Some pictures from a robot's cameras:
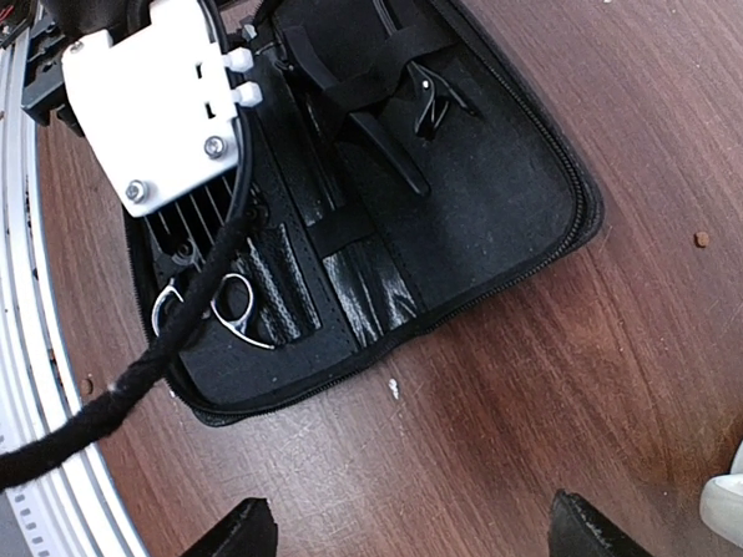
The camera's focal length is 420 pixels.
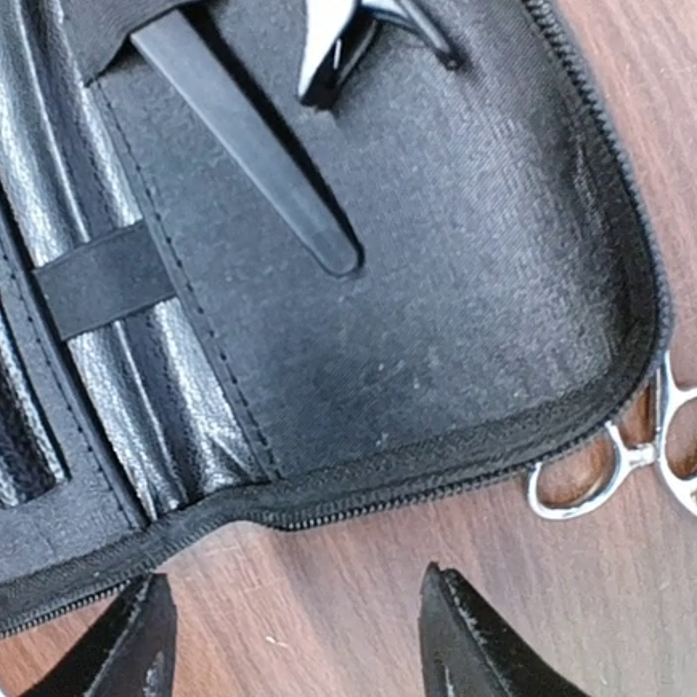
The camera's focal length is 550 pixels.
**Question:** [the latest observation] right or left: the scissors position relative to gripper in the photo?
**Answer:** right

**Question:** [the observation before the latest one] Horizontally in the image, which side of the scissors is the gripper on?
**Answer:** right

